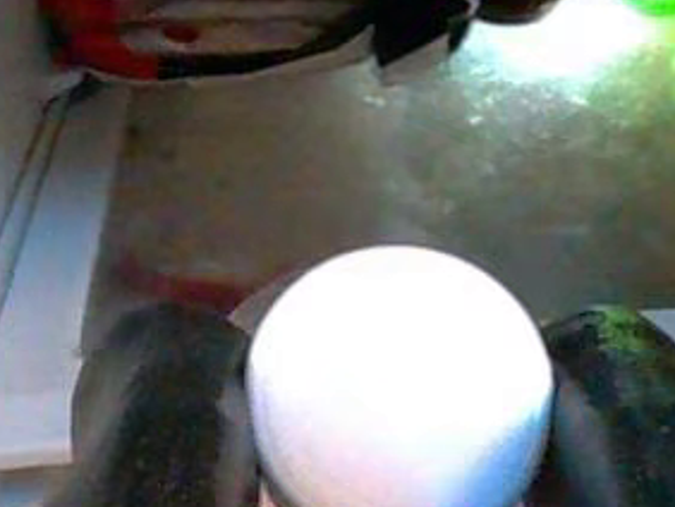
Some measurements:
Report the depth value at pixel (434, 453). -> The camera is 8.6 centimeters from pixel (434, 453).
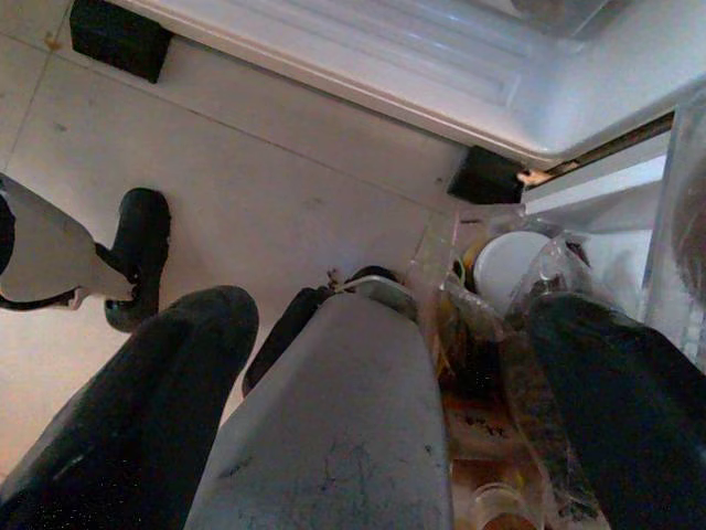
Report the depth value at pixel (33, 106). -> The camera is 60.1 centimeters from pixel (33, 106).
